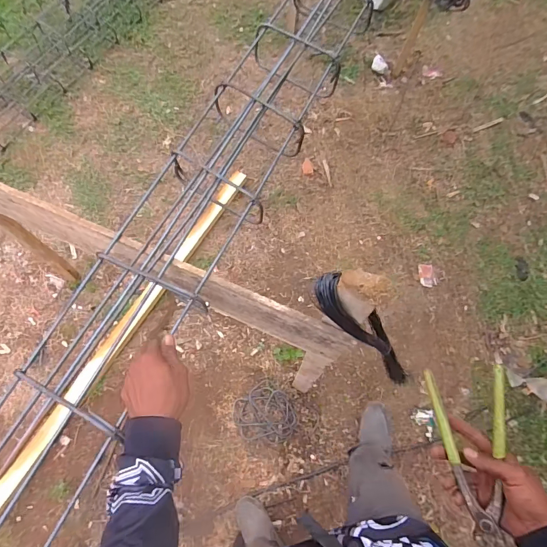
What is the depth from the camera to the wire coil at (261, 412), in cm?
132.9
